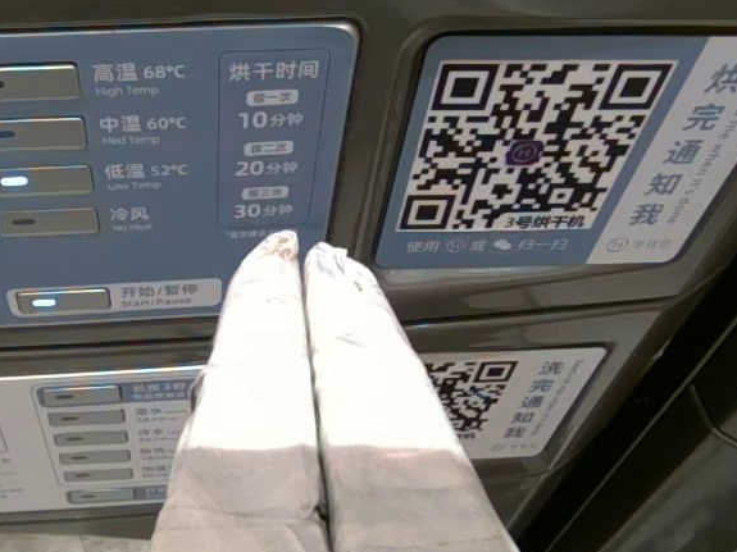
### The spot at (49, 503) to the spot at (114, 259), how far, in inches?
6.4 in.

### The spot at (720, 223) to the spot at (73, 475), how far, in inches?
9.9 in.

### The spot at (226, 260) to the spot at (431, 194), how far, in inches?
2.4 in.

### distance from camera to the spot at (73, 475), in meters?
0.327 m.

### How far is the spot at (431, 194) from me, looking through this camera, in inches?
9.8 in.

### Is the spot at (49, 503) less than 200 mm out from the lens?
No.

